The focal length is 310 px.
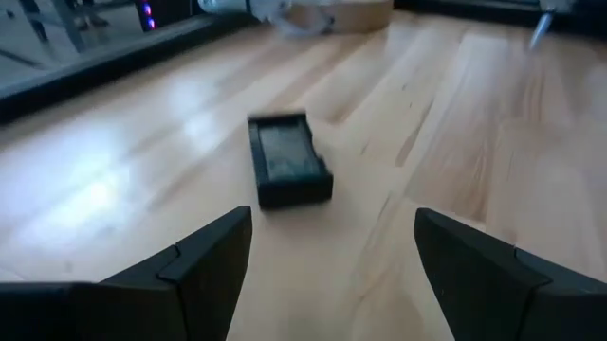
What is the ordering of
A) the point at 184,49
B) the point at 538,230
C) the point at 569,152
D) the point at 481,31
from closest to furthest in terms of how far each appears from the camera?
the point at 538,230
the point at 569,152
the point at 184,49
the point at 481,31

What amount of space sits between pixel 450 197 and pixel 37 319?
157 mm

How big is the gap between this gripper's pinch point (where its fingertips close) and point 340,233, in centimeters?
2.8

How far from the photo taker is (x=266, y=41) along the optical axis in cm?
34.5

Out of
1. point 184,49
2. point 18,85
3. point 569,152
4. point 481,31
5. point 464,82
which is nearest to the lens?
point 569,152

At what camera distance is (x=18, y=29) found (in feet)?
8.685

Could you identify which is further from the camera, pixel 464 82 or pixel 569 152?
pixel 464 82

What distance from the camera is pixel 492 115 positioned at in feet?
0.715

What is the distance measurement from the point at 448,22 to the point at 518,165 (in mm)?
328

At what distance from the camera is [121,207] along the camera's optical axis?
147mm

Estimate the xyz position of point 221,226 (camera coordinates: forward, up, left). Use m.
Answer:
(0.088, -0.015, 0.024)

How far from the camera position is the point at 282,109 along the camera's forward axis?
0.736 ft

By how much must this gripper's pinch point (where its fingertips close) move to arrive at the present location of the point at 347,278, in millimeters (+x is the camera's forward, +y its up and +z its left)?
(9, -22, -6)

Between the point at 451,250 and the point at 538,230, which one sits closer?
the point at 451,250

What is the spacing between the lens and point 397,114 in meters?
0.219

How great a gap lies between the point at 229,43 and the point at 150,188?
23.9 centimetres

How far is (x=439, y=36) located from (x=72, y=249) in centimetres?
40.2

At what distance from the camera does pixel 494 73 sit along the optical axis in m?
0.279

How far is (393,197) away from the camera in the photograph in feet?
0.504

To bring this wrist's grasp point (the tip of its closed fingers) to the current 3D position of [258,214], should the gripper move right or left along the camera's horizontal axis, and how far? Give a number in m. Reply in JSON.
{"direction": "left", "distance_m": 0.032}

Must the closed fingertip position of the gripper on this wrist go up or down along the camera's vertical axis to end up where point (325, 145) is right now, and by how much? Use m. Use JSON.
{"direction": "up", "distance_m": 0.036}

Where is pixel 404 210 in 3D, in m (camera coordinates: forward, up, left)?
(0.146, -0.018, -0.047)

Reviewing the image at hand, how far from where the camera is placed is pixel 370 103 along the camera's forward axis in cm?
23.1

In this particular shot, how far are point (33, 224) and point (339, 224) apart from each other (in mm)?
140

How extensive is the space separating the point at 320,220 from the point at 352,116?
101 mm

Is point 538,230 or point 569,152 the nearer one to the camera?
point 538,230

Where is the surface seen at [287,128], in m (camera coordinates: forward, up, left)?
(0.180, 0.026, 0.010)
